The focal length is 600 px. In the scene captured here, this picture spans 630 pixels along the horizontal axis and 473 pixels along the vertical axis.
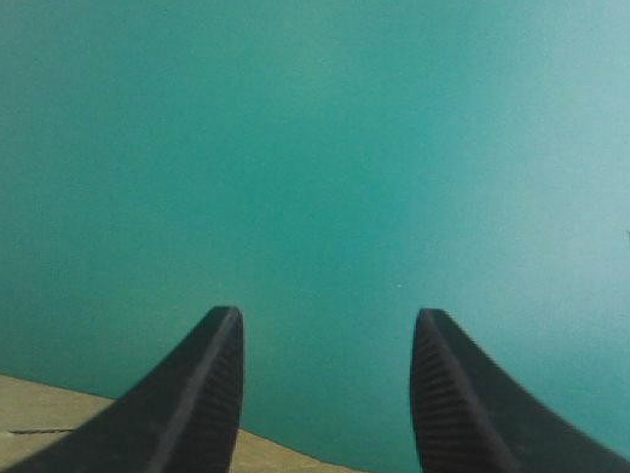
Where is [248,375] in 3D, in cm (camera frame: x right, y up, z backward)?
(-3.2, -6.8, -29.9)

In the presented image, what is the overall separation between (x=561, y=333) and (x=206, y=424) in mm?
190

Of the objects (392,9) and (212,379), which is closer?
(212,379)

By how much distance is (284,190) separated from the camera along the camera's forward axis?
30.8cm

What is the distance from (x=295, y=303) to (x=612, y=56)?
0.18 m

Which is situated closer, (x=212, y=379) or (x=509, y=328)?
(x=212, y=379)

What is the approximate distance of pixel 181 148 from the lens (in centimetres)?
33.7

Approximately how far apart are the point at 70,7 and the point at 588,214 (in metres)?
0.32

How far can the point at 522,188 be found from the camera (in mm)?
259

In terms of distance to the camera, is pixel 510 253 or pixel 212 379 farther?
pixel 510 253

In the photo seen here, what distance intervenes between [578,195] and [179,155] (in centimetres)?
20.8

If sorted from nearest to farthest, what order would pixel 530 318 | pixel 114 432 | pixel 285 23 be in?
pixel 114 432
pixel 530 318
pixel 285 23

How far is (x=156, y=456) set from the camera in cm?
7.1

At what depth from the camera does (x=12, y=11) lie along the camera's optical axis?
0.38 metres

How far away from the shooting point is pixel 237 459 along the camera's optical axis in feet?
0.86

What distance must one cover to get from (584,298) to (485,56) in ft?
0.38

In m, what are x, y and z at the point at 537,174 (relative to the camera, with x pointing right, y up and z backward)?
(0.096, 0.027, -0.258)

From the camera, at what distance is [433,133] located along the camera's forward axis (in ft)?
0.92

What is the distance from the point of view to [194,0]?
34.6cm

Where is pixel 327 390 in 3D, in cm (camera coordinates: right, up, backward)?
(0.6, -7.0, -28.0)

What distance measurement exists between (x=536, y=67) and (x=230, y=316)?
0.21 m

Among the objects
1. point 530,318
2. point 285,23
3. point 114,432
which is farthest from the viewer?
point 285,23

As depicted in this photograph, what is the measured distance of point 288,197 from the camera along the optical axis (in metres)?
0.31
